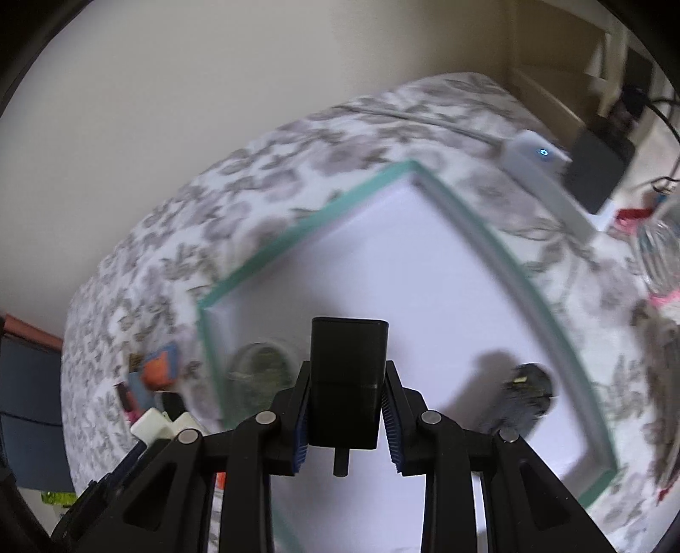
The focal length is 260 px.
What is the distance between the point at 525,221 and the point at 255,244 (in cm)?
25.0

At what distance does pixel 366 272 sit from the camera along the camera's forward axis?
0.198 meters

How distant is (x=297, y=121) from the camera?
304 millimetres

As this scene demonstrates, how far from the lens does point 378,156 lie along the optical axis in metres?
0.235

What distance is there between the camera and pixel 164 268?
0.297 meters

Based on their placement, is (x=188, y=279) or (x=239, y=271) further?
(x=188, y=279)

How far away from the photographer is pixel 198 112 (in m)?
0.264

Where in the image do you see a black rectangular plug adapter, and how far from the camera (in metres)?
(347, 383), 0.093 metres

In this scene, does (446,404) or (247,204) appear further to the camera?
(247,204)

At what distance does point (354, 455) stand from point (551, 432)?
0.462 ft

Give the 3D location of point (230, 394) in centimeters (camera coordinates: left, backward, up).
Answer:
(8.4, -17.1, -7.0)

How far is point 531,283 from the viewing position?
0.130 metres

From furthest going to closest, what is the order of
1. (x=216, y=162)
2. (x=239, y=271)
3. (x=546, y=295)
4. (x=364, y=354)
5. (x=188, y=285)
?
(x=216, y=162) → (x=188, y=285) → (x=239, y=271) → (x=546, y=295) → (x=364, y=354)

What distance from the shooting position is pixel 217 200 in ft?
0.983

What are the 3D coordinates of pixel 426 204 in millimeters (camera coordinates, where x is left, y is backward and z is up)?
(-68, -200, 79)

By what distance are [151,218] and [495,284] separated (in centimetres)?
52.8

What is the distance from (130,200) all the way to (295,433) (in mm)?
537

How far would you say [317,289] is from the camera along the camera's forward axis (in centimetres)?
20.7
